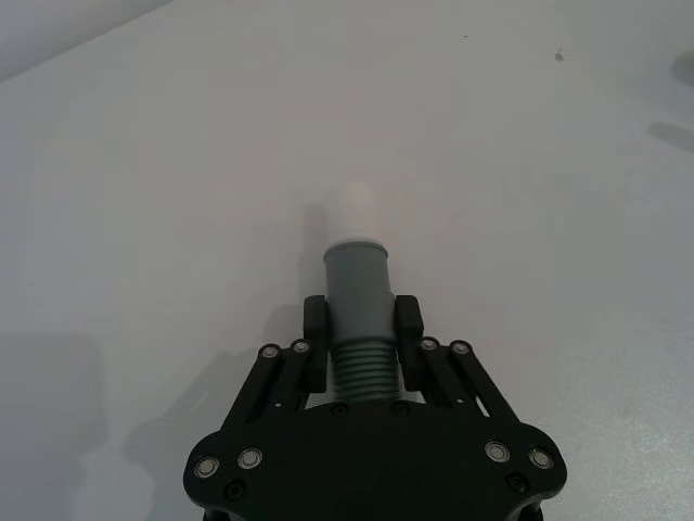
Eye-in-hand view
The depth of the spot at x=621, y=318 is 175mm.
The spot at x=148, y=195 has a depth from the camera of 199mm.
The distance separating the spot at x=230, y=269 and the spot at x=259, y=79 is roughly 109mm.
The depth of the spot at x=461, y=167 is 205mm.
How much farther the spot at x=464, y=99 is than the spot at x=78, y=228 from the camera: 32mm.
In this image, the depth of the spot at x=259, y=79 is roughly 227mm.
